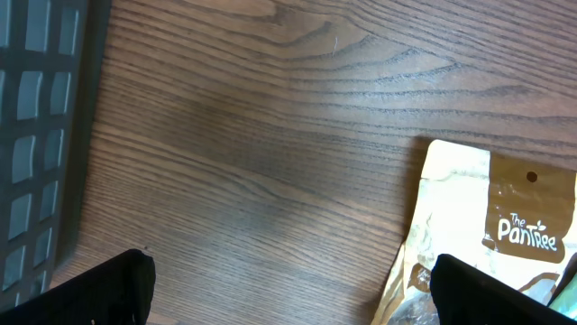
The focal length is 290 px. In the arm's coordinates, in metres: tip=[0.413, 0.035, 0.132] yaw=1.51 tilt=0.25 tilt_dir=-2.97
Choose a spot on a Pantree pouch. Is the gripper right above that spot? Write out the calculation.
Pantree pouch: at (496, 207)
Spot straight below the gripper: (299, 168)
Offset right in the image ≈ 0.133 m
Offset up in the image ≈ -0.016 m
Image right, in the arm's axes = (cos(yaw), sin(yaw)) = (cos(1.51), sin(1.51)) = (0.061, 0.998)
Image up, in the arm's axes = (-sin(yaw), cos(yaw)) = (-0.998, 0.061)
Move = offset right · image right + offset up · image up = 0.133 · (0.061, 0.998) + (-0.016) · (-0.998, 0.061) = (0.024, 0.132) m
Target = tip + move = (0.413, 0.035) + (0.024, 0.132) = (0.437, 0.167) m
Length of the move = √(0.024² + 0.132²) = 0.134 m
Lined up (within 0.02 m)? 0.134 ≥ 0.02, so no
